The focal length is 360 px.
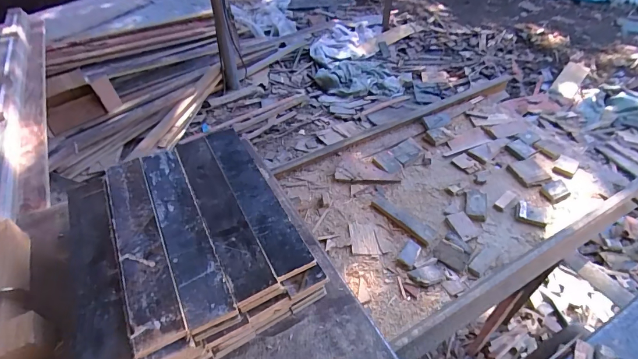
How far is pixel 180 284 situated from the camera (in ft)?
1.66

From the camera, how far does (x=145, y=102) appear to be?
197.8cm

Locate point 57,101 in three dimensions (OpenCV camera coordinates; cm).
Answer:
(-132.6, -39.7, 182.8)

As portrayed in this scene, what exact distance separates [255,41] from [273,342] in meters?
2.31

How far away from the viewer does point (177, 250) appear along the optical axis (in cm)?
54.3

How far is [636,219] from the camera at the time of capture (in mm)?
1325

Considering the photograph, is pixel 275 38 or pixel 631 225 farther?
pixel 275 38

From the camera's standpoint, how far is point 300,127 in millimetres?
2023

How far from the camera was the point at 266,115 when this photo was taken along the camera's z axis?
2.06 m

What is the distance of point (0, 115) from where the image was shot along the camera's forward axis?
87.8 cm

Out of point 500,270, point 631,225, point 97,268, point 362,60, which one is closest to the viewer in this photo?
point 97,268

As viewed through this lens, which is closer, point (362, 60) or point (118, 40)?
point (118, 40)

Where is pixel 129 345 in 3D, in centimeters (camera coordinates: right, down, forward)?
(-23.5, 20.6, 44.8)

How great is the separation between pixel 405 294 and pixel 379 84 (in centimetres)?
189.8

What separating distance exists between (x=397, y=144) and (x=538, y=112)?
157.9 centimetres

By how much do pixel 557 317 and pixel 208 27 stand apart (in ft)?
6.78

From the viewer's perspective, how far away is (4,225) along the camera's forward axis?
65.0 cm

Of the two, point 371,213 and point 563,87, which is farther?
point 563,87

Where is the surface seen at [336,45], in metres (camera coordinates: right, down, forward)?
(0.132, -0.994, 2.685)

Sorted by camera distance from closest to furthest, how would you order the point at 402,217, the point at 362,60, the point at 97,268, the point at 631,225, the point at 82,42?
the point at 97,268 < the point at 402,217 < the point at 631,225 < the point at 82,42 < the point at 362,60

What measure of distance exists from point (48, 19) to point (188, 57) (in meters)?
0.68

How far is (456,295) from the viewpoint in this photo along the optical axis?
65.7 cm

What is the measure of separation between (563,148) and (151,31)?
2079 mm
